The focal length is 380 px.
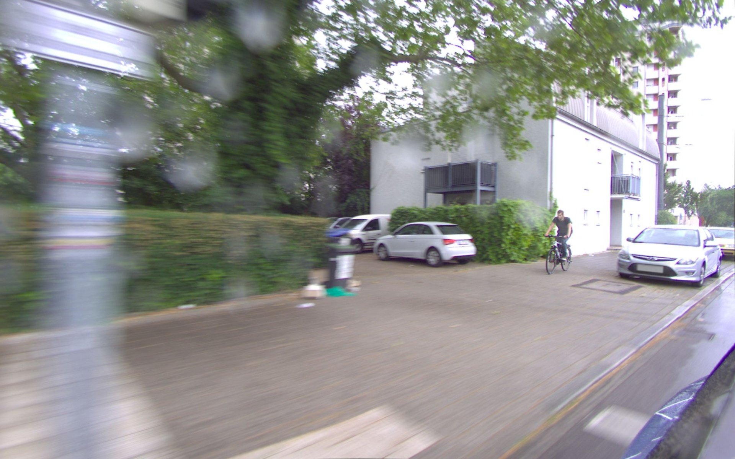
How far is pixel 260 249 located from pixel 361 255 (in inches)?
364

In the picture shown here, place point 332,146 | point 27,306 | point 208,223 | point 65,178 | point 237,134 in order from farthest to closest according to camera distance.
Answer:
point 332,146, point 65,178, point 237,134, point 208,223, point 27,306

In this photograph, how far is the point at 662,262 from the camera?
9268 mm

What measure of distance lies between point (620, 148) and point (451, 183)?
1089 centimetres

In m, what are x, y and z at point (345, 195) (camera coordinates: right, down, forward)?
(-1.01, -1.74, 22.88)

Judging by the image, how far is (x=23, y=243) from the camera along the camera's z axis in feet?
15.3

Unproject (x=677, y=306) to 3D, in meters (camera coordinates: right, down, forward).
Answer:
(5.76, 1.42, 6.95)

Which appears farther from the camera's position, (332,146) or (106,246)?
(332,146)

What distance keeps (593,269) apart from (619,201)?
1251 cm

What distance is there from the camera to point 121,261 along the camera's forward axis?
5255 millimetres

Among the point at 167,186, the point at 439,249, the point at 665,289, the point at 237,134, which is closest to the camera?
the point at 237,134

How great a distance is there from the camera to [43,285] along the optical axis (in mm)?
4826

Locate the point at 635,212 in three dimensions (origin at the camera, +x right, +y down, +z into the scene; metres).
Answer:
(16.00, -0.72, 22.31)

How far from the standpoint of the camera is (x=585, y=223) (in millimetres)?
17185

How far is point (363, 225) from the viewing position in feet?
57.2

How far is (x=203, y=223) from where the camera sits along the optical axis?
20.0 ft

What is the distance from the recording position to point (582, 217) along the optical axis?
16892 millimetres

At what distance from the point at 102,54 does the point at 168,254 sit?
15.3 feet

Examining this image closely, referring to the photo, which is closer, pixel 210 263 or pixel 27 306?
pixel 27 306

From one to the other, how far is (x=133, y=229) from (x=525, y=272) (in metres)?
9.36

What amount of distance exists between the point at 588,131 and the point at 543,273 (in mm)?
10132

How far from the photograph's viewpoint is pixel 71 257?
16.4 ft

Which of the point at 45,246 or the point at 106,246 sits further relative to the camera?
the point at 106,246
